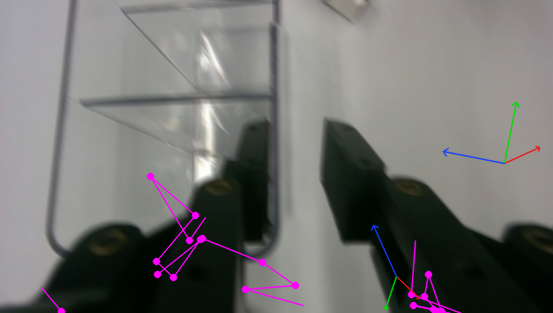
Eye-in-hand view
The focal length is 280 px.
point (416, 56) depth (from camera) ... 7.3in.
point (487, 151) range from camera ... 7.0in.
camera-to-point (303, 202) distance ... 6.9in.
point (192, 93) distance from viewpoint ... 7.3in.
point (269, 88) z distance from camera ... 7.3in.
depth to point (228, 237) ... 2.3in.
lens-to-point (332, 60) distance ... 7.3in.
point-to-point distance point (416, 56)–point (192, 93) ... 5.9in.
